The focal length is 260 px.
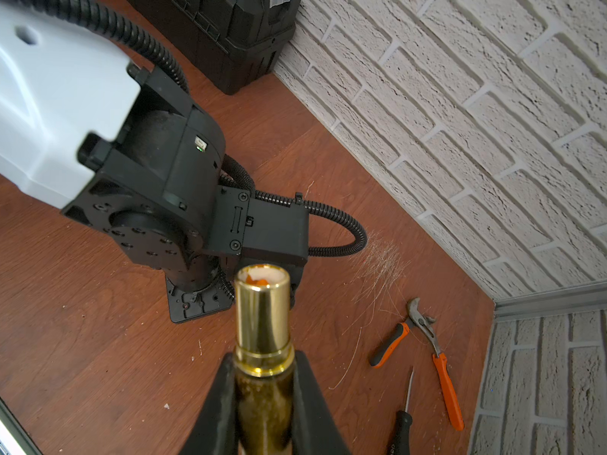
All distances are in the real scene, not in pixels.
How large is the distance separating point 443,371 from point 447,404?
4.8 cm

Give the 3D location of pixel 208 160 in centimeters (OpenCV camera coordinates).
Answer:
(-5.6, -3.6, 14.1)

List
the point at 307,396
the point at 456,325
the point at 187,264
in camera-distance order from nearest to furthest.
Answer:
1. the point at 307,396
2. the point at 187,264
3. the point at 456,325

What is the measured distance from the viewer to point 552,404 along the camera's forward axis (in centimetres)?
51.0

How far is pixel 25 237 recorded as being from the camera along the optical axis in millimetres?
282

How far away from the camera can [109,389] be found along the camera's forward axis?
276 mm

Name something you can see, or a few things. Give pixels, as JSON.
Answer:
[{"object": "gold lipstick", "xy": [262, 311]}]

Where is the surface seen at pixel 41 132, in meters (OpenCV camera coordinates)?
(-0.096, -0.033, 0.080)

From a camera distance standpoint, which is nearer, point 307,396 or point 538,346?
point 307,396

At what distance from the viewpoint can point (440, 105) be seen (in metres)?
0.545

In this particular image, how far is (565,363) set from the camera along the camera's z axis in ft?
1.796

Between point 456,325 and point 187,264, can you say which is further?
point 456,325

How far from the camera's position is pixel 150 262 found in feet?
0.499

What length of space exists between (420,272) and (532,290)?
0.882 feet

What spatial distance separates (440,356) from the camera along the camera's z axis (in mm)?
520

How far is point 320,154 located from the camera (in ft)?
1.985

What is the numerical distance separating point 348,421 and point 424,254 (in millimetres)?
381

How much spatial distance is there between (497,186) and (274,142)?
18.32 inches
